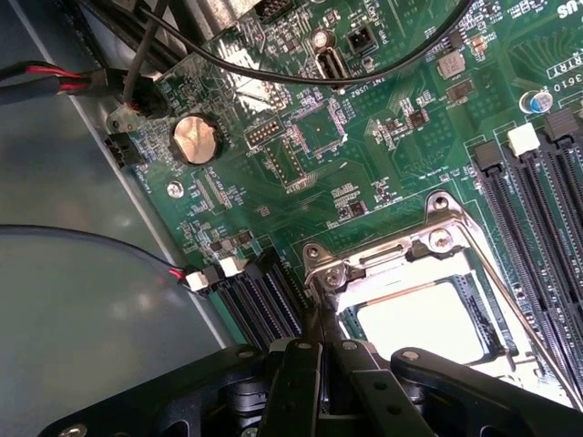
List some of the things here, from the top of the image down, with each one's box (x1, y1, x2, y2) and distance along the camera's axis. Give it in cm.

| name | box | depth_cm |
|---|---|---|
| black cable | [122, 0, 169, 104] | 12.5 |
| green motherboard | [108, 0, 583, 286] | 14.5 |
| black cable | [75, 0, 181, 72] | 15.8 |
| black cable | [0, 76, 61, 107] | 11.6 |
| black cable connector | [105, 133, 146, 169] | 16.2 |
| black cable | [0, 224, 184, 272] | 12.9 |

